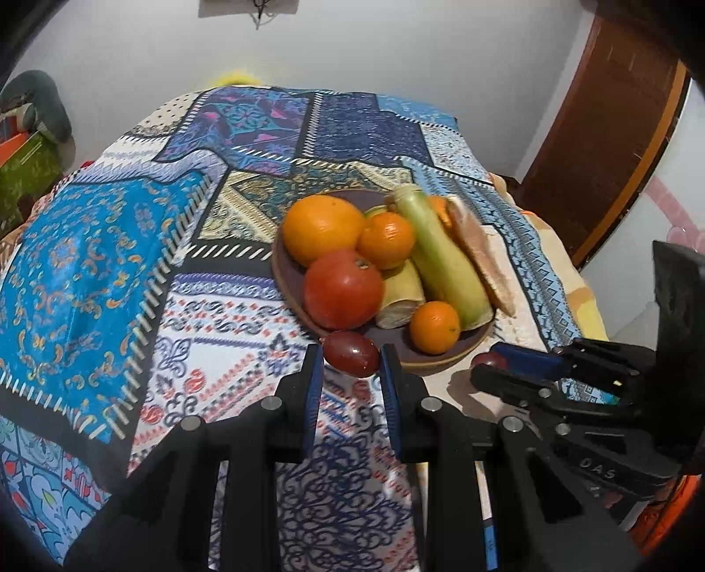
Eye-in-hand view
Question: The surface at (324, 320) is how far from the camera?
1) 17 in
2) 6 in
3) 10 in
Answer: 2

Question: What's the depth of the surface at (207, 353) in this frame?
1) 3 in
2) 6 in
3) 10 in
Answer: 2

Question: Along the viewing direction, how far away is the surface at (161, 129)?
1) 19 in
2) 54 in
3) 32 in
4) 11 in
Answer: 4

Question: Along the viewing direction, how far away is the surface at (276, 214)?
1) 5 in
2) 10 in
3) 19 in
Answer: 2

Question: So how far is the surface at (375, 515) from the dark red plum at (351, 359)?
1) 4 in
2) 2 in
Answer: 1

